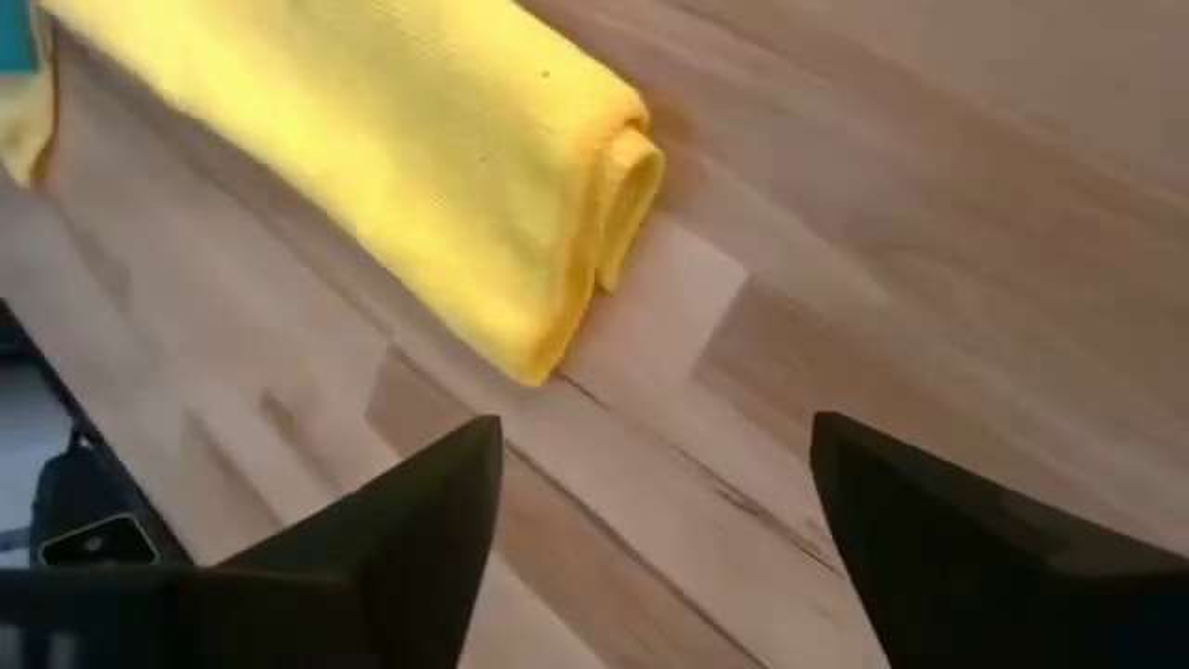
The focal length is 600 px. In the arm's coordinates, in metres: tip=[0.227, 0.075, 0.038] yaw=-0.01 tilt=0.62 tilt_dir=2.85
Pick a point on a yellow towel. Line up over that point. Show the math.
Yellow towel: pixel (422, 108)
Where the gripper would land: (759, 381)
Error right in the picture ≈ -0.091 m
Error up in the picture ≈ 0.070 m
Picture right, in the arm's axes = (cos(yaw), sin(yaw)) = (cos(-0.01), sin(-0.01)) = (1.000, -0.010)
Picture up, in the arm's axes = (-sin(yaw), cos(yaw)) = (0.010, 1.000)
Move = error right × picture right + error up × picture up = -0.091 × (1.000, -0.010) + 0.070 × (0.010, 1.000) = (-0.090, 0.071) m
New position = tip + move = (0.227, 0.075) + (-0.090, 0.071) = (0.137, 0.146) m
Distance to move = √((-0.090)² + 0.071²) = 0.115 m
Lined up before the move (within 0.02 m)? 0.115 ≥ 0.02, so no
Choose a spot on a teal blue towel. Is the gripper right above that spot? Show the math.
Teal blue towel: pixel (19, 47)
Where the gripper would land: (759, 381)
Error right in the picture ≈ -0.402 m
Error up in the picture ≈ 0.129 m
Picture right, in the arm's axes = (cos(yaw), sin(yaw)) = (cos(-0.01), sin(-0.01)) = (1.000, -0.010)
Picture up, in the arm's axes = (-sin(yaw), cos(yaw)) = (0.010, 1.000)
Move = error right × picture right + error up × picture up = -0.402 × (1.000, -0.010) + 0.129 × (0.010, 1.000) = (-0.401, 0.133) m
New position = tip + move = (0.227, 0.075) + (-0.401, 0.133) = (-0.174, 0.208) m
Distance to move = √((-0.401)² + 0.133²) = 0.422 m
Lined up (within 0.02 m)? 0.422 ≥ 0.02, so no
